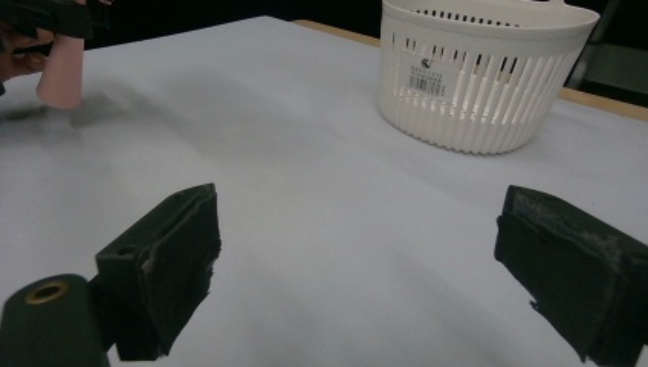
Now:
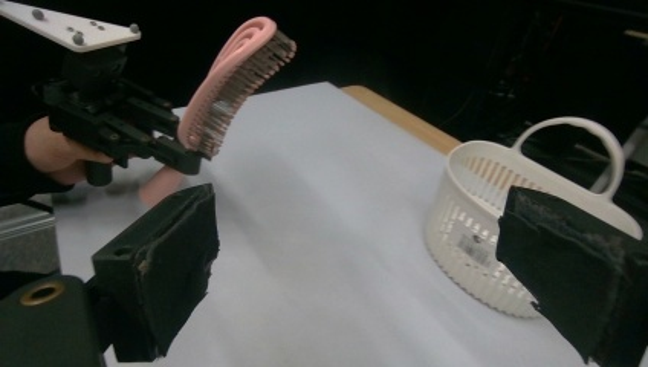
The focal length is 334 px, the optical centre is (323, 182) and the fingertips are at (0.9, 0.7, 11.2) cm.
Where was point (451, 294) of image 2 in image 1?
[412, 148]
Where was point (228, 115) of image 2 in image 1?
out of view
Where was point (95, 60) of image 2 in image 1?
out of view
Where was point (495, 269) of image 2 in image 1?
[452, 95]
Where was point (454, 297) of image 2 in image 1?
[416, 150]
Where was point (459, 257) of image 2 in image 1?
[412, 101]
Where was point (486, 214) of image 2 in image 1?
[432, 24]
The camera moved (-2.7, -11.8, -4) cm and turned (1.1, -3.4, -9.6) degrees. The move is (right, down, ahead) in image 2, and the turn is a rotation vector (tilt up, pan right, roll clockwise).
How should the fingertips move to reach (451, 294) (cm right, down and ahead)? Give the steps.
Match in image 1: (412, 148)
Lens distortion: small
With the camera's turn undone = (412, 148) rotated by (-1.1, 3.4, 9.6) degrees = (437, 171)
Disparity in y = 171 − 294 = -123 px
Pixels from centre = 171 − 182 = -11 px
Depth = (focal length × move down − pixels from centre × move ahead) ÷ disparity = (334 × (-11.8) − (-11) × (-4)) ÷ (-123) = (-3941.2 − 44) ÷ (-123) = -3985.2 ÷ (-123) = 32.4 cm
Right of the camera = (x − centre x) × depth ÷ focal length = (451 − 323) × 32.4 ÷ 334 = 12.4 cm
Down from the camera = (y − centre y) × depth ÷ focal length = (294 − 182) × 32.4 ÷ 334 = 10.9 cm
From the fingertips = (right, down, depth) − fingertips = (12.4, 10.9, 32.4) − (0.9, 0.7, 11.2) = (11.5, 10.2, 21.2) cm
Would closing now pinch that exact spot? no
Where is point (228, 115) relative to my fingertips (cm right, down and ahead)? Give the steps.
Match in image 1: out of view, so can't triangulate
Depth ≈ 25.4 cm
Right of the camera = (x − centre x) × depth ÷ focal length = (228 − 323) × 25.4 ÷ 334 = -7.2 cm
Down from the camera = (y − centre y) × depth ÷ focal length = (115 − 182) × 25.4 ÷ 334 = -5.1 cm
From the fingertips = (right, down, depth) − fingertips = (-7.2, -5.1, 25.4) − (0.9, 0.7, 11.2) = (-8.1, -5.8, 14.2) cm
Would closing now pinch that exact spot? no
